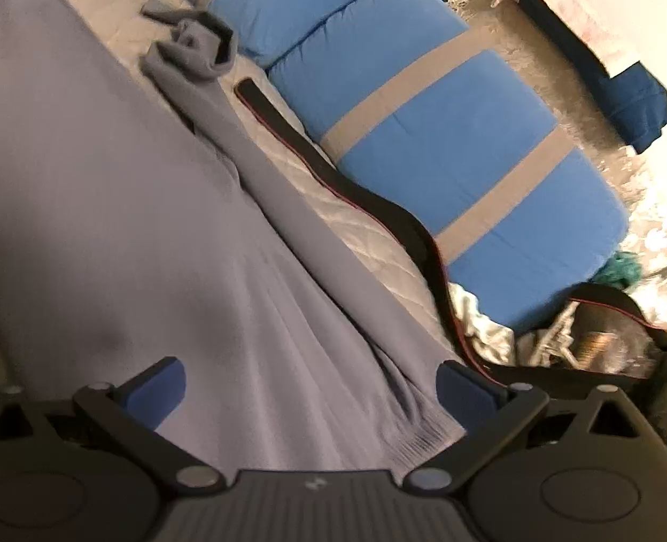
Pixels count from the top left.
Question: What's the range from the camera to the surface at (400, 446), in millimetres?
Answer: 295mm.

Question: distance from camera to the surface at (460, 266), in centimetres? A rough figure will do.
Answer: 55cm.

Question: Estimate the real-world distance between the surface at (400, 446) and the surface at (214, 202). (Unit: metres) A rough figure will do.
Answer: 0.24m.

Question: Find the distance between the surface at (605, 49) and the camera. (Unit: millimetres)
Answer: 470mm.

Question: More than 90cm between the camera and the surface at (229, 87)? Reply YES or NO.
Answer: NO.

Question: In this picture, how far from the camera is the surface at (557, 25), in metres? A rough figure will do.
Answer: 0.51m.

